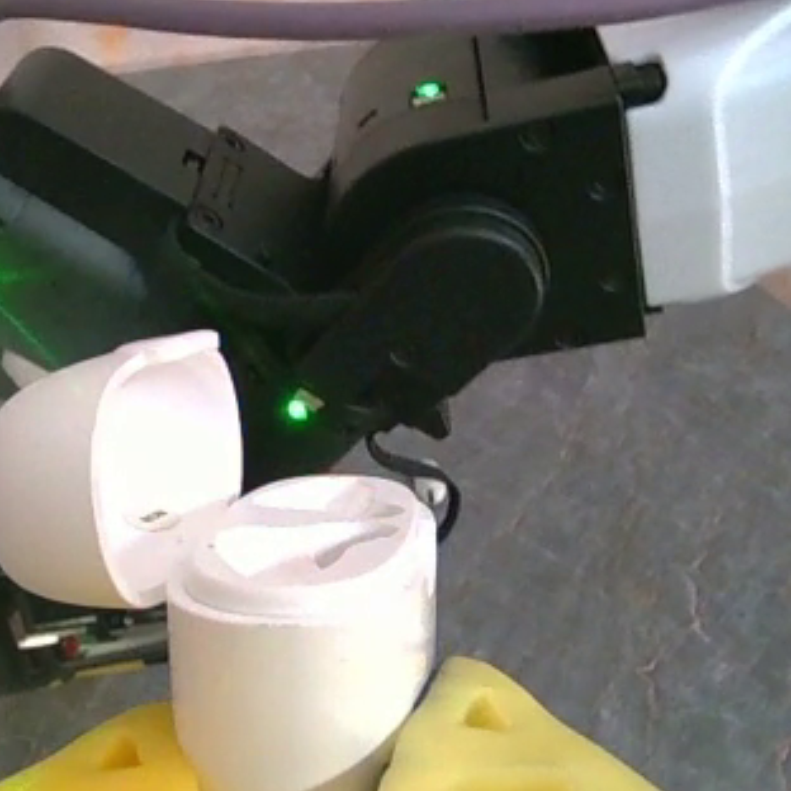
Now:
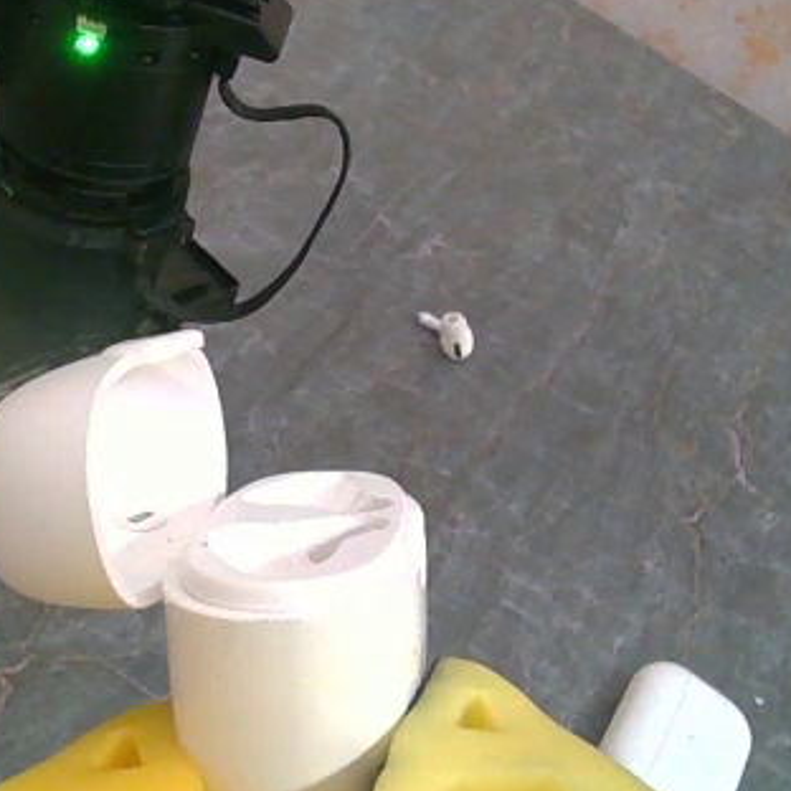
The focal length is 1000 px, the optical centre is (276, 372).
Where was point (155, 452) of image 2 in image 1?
moved
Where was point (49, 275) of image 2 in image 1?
moved
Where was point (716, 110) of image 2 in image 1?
hidden
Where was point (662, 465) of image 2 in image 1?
[622, 613]
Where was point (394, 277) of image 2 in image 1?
hidden
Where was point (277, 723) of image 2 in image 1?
moved
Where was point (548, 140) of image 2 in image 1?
hidden
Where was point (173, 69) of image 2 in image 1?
moved
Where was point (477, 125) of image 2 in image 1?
hidden
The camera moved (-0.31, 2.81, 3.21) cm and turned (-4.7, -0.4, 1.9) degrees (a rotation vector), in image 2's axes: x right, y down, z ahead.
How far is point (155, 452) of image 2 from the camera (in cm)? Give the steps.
Match in image 1: it moved, so can't triangulate
Depth by eye ≈ 10.0 cm
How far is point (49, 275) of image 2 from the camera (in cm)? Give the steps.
Match in image 1: it moved, so can't triangulate
Depth by eye ≈ 28.1 cm
